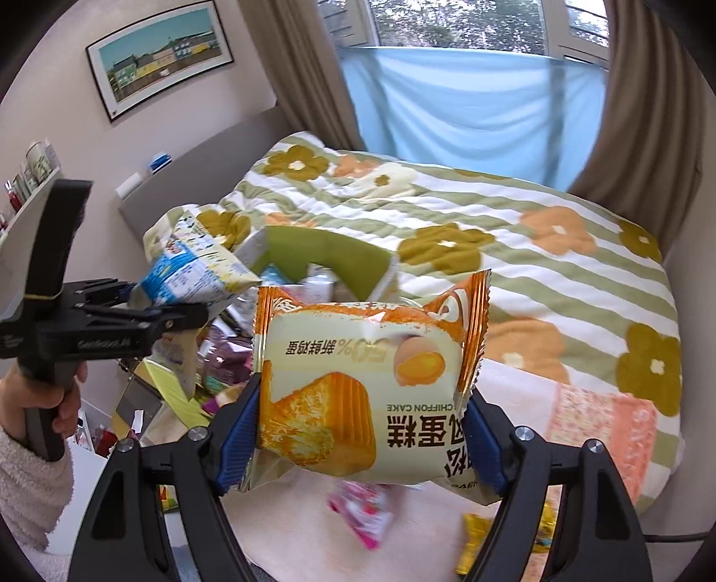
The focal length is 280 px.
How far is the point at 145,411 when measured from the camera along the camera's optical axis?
742 millimetres

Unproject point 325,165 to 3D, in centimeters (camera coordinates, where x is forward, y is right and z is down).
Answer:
(114.3, -15.3, -64.2)

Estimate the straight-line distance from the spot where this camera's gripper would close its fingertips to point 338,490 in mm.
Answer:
193

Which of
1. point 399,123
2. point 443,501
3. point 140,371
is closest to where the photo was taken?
point 443,501

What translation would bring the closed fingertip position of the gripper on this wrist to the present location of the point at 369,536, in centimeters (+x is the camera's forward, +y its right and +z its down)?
(6.7, 1.0, 18.6)

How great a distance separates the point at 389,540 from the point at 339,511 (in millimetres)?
73

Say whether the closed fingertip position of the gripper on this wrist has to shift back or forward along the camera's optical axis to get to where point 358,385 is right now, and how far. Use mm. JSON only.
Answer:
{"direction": "back", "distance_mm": 41}

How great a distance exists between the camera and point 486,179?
901mm

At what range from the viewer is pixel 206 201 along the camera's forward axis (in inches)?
42.63

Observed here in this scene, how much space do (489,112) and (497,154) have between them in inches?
8.47

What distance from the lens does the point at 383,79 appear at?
3.420 ft

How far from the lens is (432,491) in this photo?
0.250m

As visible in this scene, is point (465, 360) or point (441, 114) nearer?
point (465, 360)

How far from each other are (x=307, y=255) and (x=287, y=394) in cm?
35.1

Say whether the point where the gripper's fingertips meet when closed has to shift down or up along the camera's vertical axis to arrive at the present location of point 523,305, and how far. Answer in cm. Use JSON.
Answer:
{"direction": "up", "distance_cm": 3.6}

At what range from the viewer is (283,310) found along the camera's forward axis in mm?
115

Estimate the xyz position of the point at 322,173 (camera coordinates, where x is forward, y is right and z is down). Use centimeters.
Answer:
(112.2, -15.9, -59.0)

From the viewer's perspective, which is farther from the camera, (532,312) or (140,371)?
(140,371)

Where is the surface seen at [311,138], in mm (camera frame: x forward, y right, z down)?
(1220, -242, -866)

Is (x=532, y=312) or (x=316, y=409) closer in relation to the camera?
(x=316, y=409)

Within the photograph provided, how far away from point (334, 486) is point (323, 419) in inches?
10.29

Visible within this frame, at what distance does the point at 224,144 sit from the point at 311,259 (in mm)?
1145

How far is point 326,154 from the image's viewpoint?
1.187m

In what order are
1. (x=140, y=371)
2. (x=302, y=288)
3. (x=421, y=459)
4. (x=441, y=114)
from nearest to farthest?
(x=421, y=459) → (x=302, y=288) → (x=140, y=371) → (x=441, y=114)

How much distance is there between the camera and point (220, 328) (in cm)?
35.9

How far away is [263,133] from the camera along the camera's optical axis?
1204 millimetres

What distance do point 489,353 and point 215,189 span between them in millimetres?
1294
